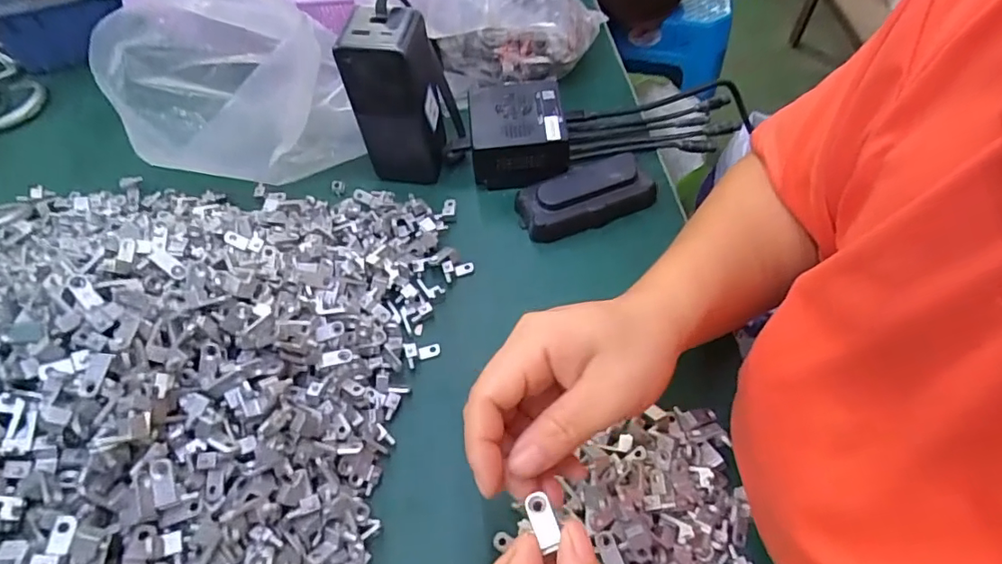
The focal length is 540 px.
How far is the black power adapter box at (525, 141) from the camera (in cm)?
45.2
